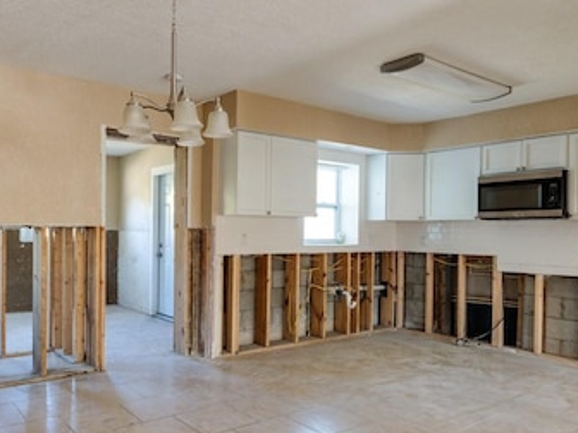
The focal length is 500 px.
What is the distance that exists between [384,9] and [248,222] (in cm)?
267

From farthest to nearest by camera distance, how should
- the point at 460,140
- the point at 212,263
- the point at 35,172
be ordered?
the point at 460,140 → the point at 212,263 → the point at 35,172

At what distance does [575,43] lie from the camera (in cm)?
390

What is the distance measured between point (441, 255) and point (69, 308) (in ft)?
14.8

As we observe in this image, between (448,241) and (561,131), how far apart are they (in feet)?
5.71

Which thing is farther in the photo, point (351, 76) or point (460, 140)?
point (460, 140)

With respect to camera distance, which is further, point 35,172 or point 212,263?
point 212,263

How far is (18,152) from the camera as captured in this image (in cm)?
410

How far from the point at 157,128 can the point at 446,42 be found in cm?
271

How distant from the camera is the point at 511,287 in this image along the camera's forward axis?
5965mm

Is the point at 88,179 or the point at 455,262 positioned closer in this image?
the point at 88,179

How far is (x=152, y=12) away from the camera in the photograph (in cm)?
318

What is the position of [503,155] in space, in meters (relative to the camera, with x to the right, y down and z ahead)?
(2.27, -0.64, 5.73)

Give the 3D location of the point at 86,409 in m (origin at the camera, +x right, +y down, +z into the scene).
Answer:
(-1.48, 1.41, 3.47)

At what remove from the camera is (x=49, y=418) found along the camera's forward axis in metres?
3.28

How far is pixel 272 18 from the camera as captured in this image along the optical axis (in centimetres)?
332

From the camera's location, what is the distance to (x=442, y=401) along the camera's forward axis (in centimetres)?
399

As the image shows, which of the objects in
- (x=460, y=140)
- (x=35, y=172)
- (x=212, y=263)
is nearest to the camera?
(x=35, y=172)

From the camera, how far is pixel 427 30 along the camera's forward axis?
3605 millimetres

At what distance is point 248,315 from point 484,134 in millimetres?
3323

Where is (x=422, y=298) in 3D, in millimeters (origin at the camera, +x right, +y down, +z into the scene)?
(1723, 1092, 6792)

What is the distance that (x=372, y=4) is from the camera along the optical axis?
3.18 m

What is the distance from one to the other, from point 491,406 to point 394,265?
3057 millimetres
